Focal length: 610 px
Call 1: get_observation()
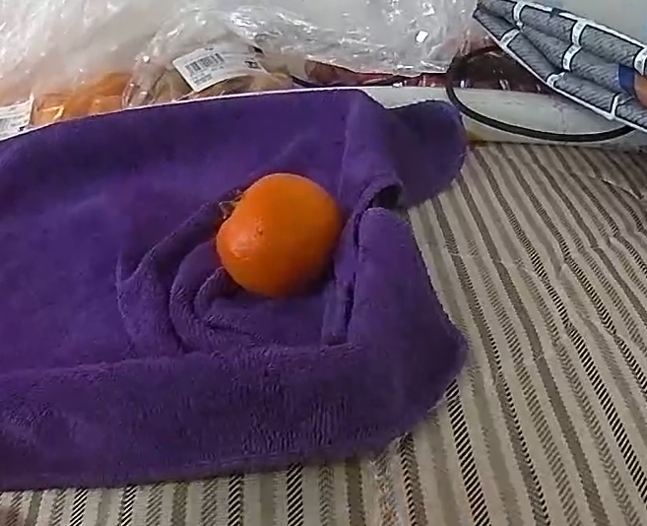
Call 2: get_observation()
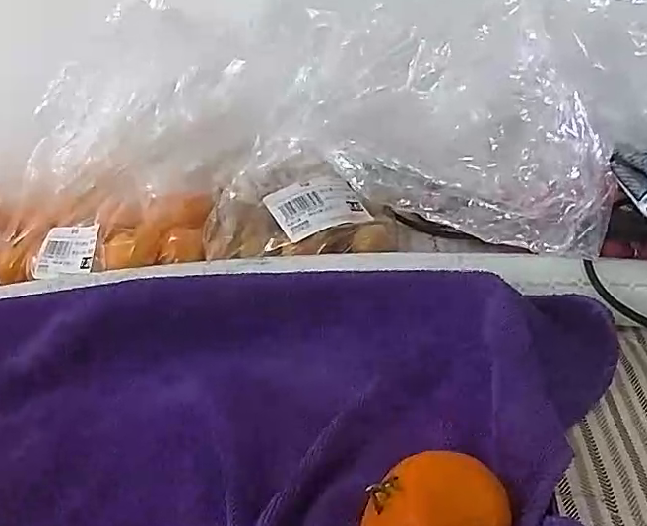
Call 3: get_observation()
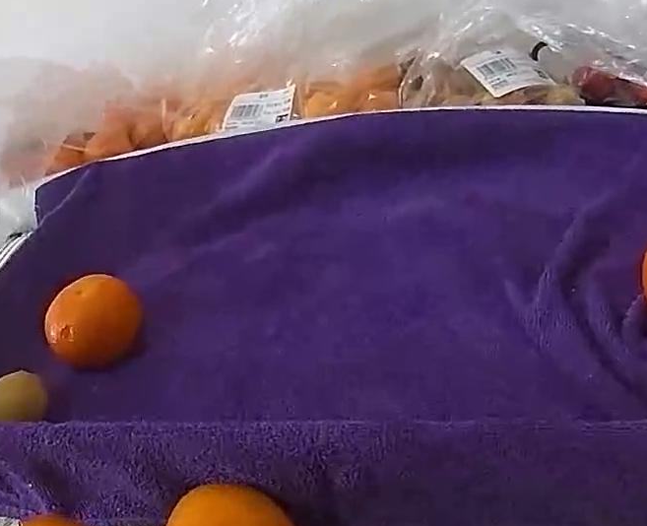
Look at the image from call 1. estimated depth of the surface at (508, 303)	0.212 meters
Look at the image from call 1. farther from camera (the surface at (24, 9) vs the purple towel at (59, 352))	The surface at (24, 9)
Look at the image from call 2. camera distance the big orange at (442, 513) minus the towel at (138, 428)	-0.090 meters
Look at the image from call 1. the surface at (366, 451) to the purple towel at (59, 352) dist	0.117 meters
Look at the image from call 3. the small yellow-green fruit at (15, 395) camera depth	0.205 meters
